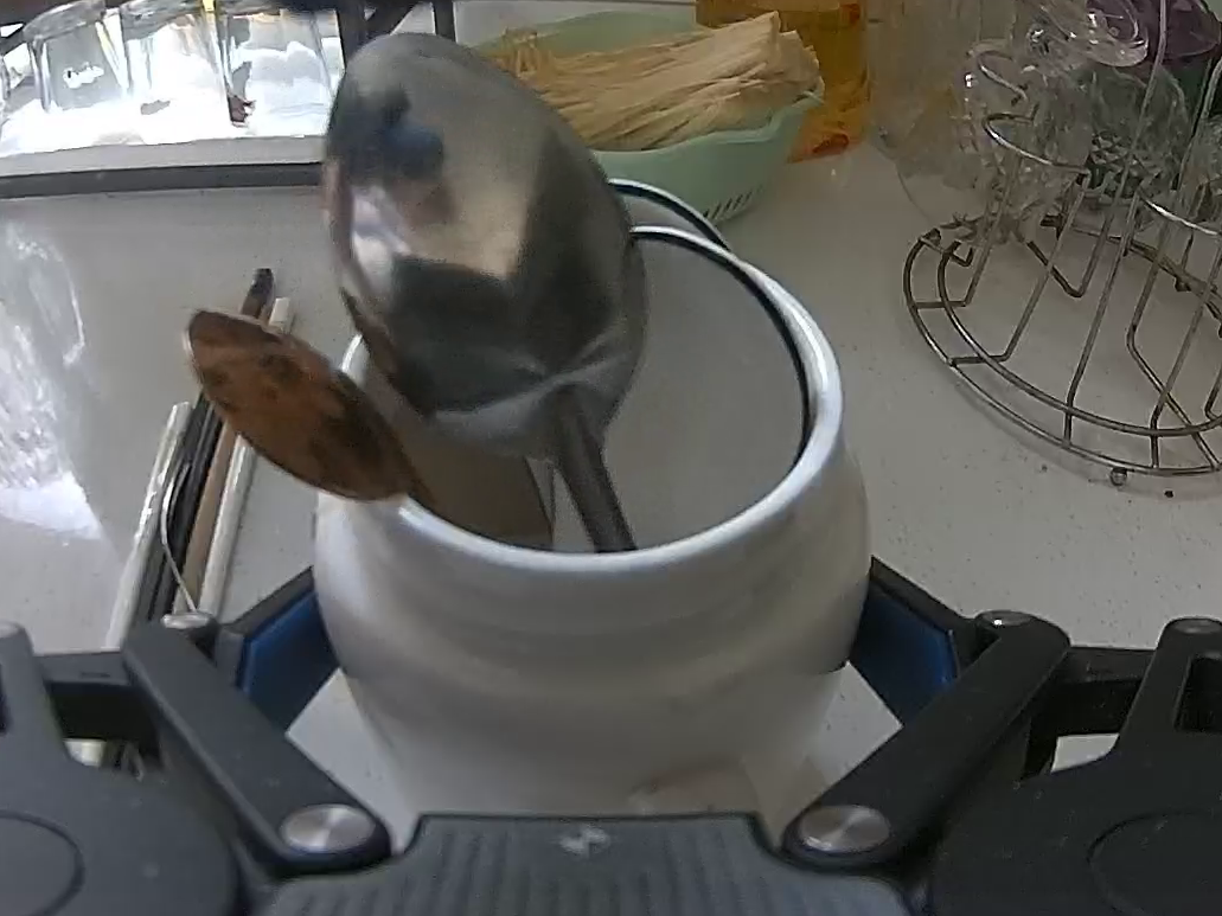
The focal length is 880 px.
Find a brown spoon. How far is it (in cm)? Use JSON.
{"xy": [268, 384], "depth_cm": 8.3}
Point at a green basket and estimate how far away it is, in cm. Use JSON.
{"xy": [716, 170], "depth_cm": 31.3}
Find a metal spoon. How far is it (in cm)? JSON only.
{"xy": [492, 282], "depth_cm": 8.6}
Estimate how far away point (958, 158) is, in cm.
40.4
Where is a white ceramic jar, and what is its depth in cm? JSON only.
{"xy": [518, 678], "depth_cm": 8.6}
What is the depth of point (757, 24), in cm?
30.5
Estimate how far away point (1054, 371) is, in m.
0.292
